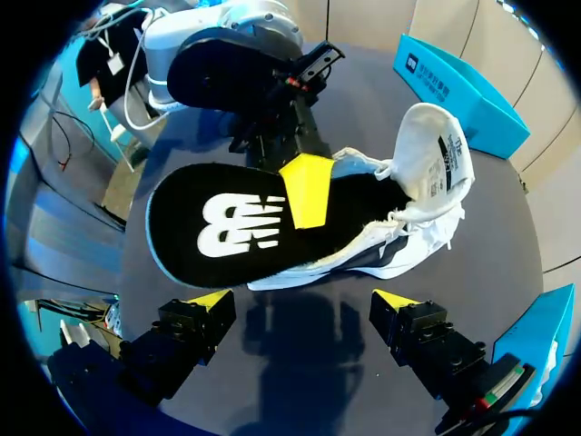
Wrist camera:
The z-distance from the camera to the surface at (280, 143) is 12 centimeters.
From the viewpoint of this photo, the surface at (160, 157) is 29 centimeters away.
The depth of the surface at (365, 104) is 32 centimeters.
